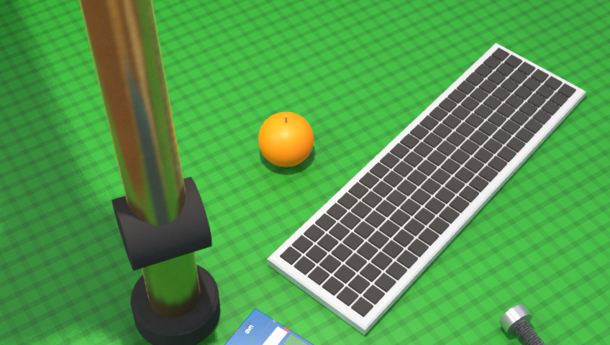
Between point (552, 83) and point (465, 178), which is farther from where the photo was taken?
point (552, 83)

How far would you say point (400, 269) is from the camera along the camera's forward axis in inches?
39.06

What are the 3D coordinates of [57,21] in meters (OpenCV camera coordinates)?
(-0.321, -0.196, 1.249)

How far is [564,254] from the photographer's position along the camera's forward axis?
3.370ft

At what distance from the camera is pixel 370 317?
37.77 inches

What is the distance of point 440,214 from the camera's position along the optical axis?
1.04 metres

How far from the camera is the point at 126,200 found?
832 millimetres

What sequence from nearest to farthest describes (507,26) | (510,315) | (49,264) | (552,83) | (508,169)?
(510,315) < (49,264) < (508,169) < (552,83) < (507,26)

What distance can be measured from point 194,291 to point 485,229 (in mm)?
331

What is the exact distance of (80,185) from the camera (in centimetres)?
107.8

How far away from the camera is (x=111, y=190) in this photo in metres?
1.07

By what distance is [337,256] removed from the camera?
1.00 m

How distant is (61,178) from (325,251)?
12.39 inches

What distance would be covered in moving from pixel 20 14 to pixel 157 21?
180 mm

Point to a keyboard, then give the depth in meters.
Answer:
(424, 187), 1.061 meters

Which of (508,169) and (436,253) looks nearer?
(436,253)

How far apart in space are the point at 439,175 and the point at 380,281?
0.16 metres

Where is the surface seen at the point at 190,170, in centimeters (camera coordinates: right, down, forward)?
(-13.0, -0.2, 109.4)
